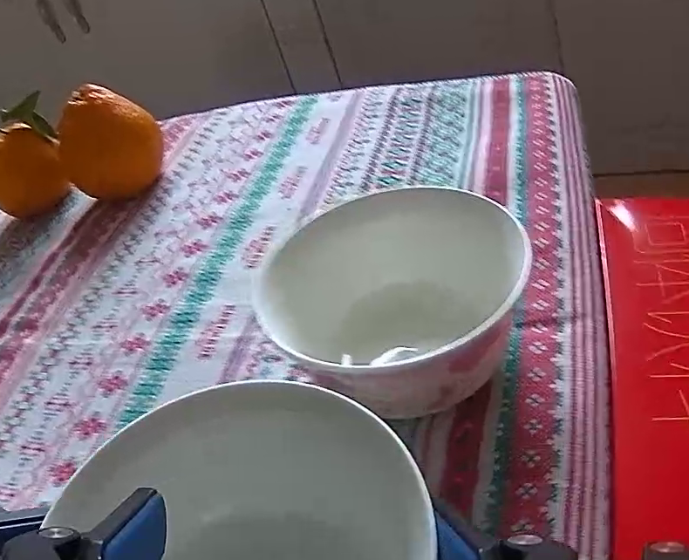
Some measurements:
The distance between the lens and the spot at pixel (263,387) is 0.166 meters.
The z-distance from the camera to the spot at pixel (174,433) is 0.168 meters.
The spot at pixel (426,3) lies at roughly 0.984 meters from the camera.
